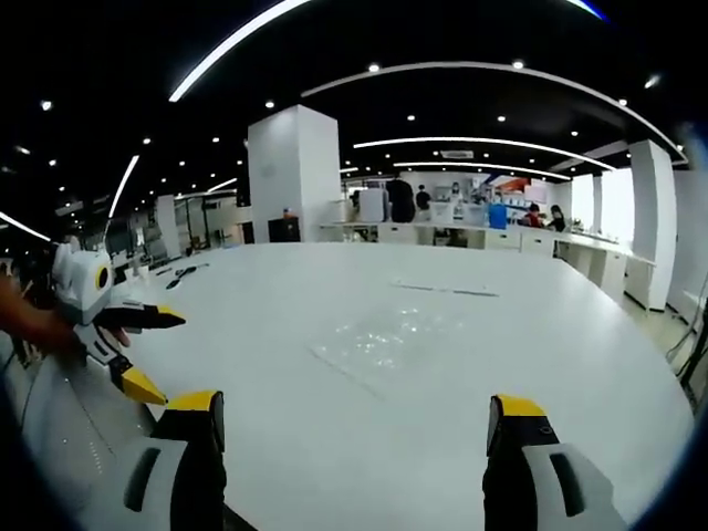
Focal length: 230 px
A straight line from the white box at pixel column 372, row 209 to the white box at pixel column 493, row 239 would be 1351mm long.
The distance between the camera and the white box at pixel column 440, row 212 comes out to 2214mm.
